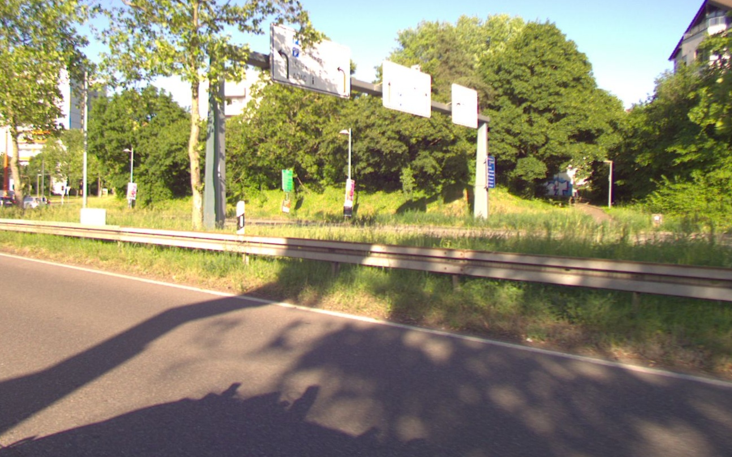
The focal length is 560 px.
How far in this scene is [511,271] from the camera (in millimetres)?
6887

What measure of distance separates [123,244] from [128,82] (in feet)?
24.4

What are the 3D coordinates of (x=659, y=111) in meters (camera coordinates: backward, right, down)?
(-38.10, 18.77, -7.41)

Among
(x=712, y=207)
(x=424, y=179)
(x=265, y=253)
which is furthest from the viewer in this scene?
(x=424, y=179)

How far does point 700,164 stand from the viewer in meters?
33.0

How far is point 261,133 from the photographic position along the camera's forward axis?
154 ft

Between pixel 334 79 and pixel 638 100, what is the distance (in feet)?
115

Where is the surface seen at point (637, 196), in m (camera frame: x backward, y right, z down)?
(-40.04, 18.10, -2.17)

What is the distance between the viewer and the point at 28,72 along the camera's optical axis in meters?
20.3

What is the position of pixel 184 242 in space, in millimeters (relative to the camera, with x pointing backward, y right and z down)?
(-10112, -3325, 252)

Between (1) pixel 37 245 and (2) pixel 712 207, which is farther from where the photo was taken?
(2) pixel 712 207

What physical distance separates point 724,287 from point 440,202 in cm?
3350

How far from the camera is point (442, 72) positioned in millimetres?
43434

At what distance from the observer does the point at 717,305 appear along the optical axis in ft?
20.5

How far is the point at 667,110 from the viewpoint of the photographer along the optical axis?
3616 centimetres

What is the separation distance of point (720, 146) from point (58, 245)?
108ft

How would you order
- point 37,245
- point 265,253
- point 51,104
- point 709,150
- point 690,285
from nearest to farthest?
1. point 690,285
2. point 265,253
3. point 37,245
4. point 51,104
5. point 709,150

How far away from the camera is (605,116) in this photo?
40.5 m

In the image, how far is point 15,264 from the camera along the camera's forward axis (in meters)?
11.1

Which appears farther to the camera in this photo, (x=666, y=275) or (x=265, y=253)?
(x=265, y=253)

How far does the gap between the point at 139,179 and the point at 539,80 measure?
41032 millimetres

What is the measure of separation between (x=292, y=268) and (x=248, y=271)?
0.70 meters

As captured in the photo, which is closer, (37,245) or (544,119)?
(37,245)
